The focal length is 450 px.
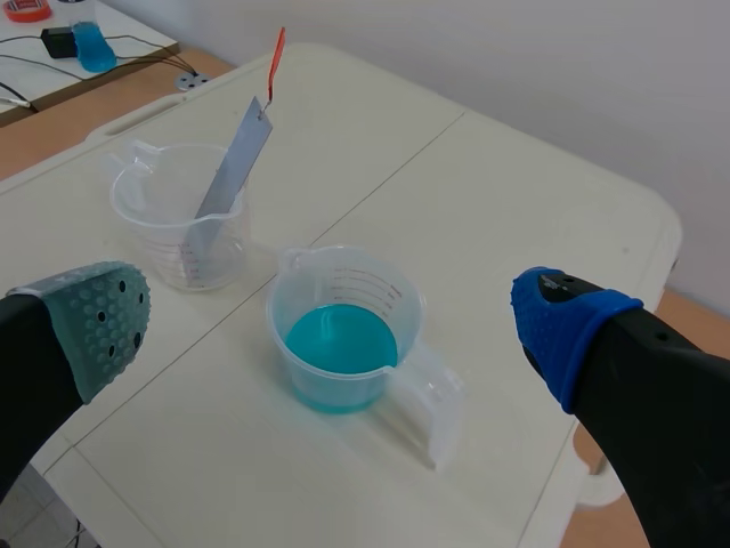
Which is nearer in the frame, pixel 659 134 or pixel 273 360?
pixel 273 360

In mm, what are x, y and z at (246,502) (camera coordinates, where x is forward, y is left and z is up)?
(271, 76, -142)

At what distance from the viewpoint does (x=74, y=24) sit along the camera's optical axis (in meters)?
0.858

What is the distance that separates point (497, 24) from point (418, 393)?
56.8cm

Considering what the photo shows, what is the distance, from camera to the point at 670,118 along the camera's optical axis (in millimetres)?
559

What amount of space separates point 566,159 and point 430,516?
41.3 cm

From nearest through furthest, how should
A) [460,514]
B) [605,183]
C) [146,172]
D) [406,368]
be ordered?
[406,368] < [460,514] < [146,172] < [605,183]

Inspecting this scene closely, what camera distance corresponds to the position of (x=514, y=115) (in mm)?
678

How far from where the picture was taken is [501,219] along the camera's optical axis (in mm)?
445

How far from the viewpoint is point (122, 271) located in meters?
0.098

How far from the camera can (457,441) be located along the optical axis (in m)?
0.307

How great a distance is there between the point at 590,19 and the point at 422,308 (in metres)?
0.494

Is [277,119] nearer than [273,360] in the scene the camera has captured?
No

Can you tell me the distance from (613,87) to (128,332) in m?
0.654

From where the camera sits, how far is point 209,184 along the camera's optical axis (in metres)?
0.363

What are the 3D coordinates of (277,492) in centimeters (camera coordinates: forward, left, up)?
(27.6, 5.8, -13.8)

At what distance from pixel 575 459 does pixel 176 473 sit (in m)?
0.265

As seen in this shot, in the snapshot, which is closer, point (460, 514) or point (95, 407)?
point (460, 514)

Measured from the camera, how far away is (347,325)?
1.080 feet

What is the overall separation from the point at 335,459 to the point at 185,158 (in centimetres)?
25.0

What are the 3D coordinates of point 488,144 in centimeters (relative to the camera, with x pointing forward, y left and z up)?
(51.8, -13.6, 14.7)

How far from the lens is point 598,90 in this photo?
1.932ft

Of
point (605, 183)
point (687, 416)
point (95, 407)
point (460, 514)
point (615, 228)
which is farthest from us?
point (605, 183)
